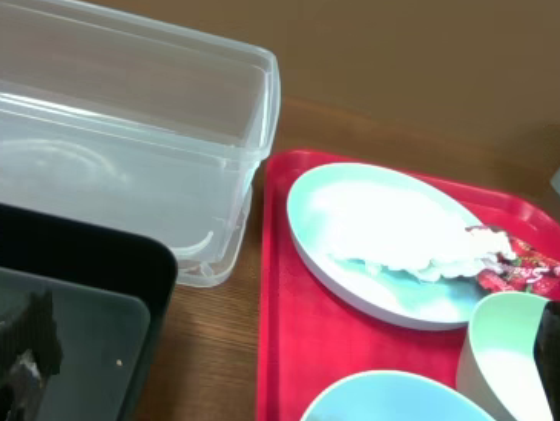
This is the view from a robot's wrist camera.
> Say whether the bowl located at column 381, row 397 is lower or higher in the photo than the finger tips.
The bowl located at column 381, row 397 is lower in the photo.
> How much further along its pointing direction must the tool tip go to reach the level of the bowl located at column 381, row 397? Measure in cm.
Looks like 9 cm.
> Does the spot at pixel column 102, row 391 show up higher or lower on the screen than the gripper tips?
The spot at pixel column 102, row 391 is lower in the picture.
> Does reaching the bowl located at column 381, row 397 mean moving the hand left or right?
Should be right.
